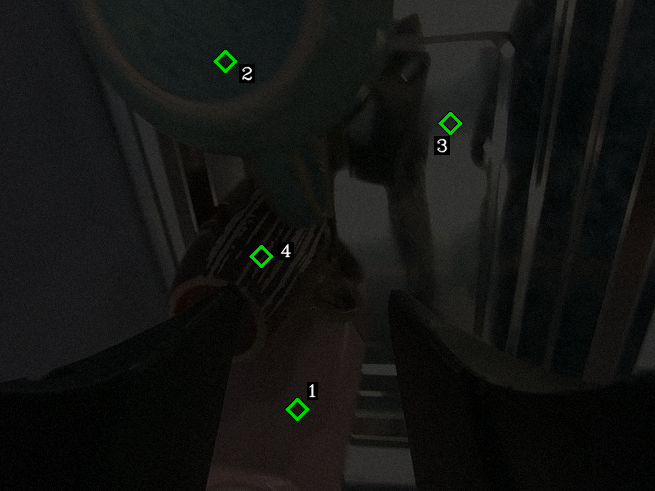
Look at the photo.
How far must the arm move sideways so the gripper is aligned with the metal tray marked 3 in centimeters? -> right 6
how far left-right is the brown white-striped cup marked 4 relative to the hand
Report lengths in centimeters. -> left 2
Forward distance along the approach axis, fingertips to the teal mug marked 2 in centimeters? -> 3
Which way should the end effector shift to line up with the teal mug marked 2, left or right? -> left
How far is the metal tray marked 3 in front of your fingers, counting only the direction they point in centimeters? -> 9
